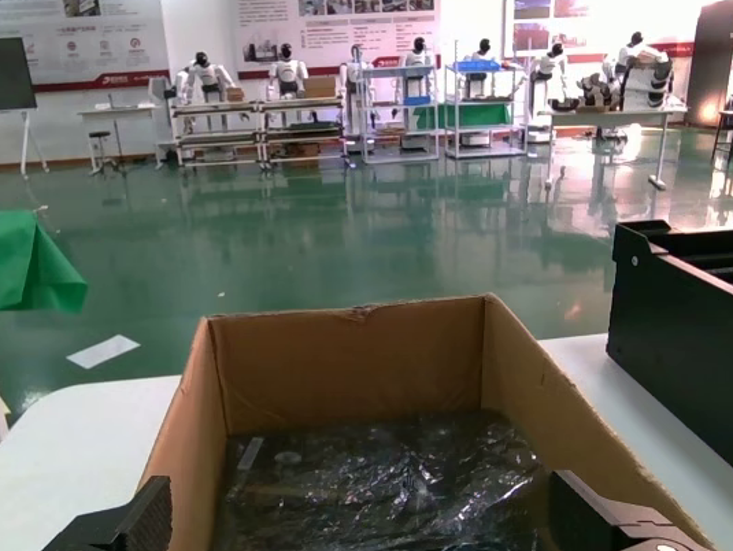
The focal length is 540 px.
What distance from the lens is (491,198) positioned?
4.803 meters

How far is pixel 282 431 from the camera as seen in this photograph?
47.9 cm

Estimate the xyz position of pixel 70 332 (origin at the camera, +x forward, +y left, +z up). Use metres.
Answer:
(2.611, 1.477, -0.284)

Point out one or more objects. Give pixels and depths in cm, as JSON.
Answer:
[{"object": "box", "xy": [345, 362], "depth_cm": 45.8}, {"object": "packaging", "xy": [373, 496], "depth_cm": 43.5}]

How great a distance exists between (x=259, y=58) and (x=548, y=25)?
144.90 inches

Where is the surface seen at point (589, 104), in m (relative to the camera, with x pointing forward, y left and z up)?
(4.547, -1.873, 1.435)

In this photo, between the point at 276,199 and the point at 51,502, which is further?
the point at 276,199

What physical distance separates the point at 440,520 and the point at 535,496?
7.4 centimetres

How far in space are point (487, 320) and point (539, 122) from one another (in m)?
6.762

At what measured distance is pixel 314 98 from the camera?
6.307 meters

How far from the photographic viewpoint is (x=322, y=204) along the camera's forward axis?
4.797 m

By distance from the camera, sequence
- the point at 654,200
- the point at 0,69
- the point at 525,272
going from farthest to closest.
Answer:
the point at 0,69, the point at 654,200, the point at 525,272

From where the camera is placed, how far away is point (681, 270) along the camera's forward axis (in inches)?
20.47

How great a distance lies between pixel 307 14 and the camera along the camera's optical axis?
6.681 metres

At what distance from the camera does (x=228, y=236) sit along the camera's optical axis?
405.8 cm

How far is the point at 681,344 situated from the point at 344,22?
7.054 metres

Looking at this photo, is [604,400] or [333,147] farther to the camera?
[333,147]

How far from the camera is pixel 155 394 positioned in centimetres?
60.8
